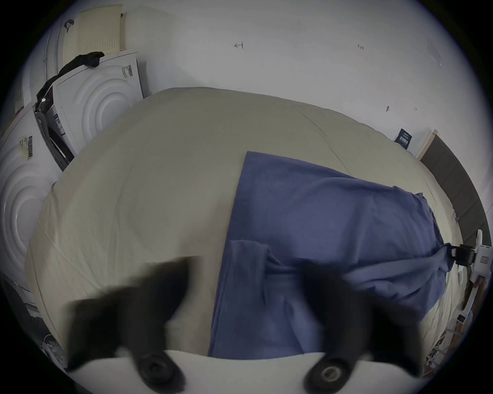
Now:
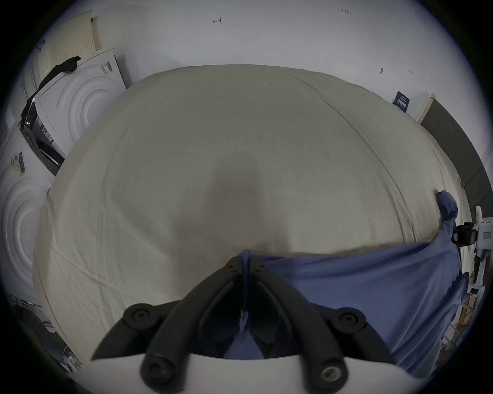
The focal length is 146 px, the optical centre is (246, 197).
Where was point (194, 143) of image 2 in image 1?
[210, 184]
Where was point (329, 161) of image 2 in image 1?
[326, 214]
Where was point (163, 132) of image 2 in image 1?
[180, 163]
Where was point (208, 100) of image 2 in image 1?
[224, 136]
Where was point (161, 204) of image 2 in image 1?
[177, 239]
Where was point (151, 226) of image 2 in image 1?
[167, 257]
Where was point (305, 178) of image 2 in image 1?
[304, 230]
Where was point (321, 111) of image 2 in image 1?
[326, 159]
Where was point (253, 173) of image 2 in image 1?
[260, 222]
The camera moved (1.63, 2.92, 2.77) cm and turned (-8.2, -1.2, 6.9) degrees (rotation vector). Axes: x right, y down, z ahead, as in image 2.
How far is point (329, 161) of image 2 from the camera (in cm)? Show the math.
In image 1: (326, 214)
Lens distortion: too large to triangulate
Depth by eye ≈ 16.6 cm
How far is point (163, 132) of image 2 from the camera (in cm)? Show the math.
In image 1: (180, 163)
Lens distortion: too large to triangulate
Depth by eye ≈ 20.0 cm
